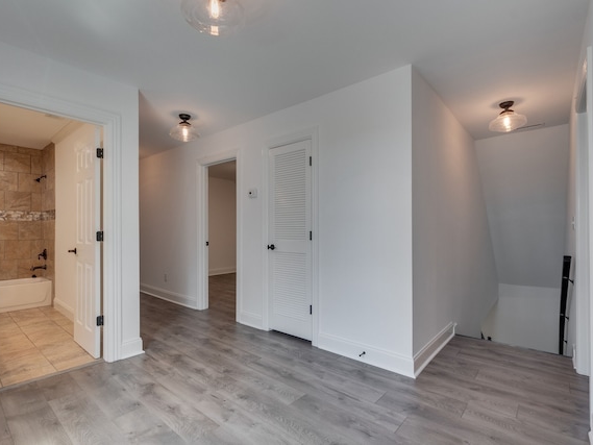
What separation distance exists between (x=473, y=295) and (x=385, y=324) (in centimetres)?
248

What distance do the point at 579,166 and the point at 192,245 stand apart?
172 inches

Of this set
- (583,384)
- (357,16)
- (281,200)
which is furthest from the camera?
(281,200)

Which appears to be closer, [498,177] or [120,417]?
[120,417]

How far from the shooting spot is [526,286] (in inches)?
226

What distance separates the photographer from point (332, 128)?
286cm

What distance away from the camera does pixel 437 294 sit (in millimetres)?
2898

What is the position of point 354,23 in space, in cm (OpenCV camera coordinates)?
(38, -128, 191)

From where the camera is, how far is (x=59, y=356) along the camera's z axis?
2.78m

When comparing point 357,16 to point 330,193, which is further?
point 330,193

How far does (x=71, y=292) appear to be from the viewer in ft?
12.6

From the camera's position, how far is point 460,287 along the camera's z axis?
3616mm

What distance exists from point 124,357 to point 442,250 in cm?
320

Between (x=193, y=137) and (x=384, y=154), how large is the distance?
2.11m

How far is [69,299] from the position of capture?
3.95 m

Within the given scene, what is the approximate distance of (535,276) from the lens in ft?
18.0

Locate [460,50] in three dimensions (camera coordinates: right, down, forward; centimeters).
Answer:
(121, -127, 219)

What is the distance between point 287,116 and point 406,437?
295 centimetres

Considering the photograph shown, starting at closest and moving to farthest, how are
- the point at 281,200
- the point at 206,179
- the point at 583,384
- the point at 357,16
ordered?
the point at 357,16 → the point at 583,384 → the point at 281,200 → the point at 206,179

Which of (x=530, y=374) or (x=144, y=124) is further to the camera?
(x=144, y=124)

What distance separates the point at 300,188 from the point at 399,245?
1.22m

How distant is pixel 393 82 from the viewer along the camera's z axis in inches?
97.2

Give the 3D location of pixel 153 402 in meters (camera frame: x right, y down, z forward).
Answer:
(-0.96, 1.21, 2.04)
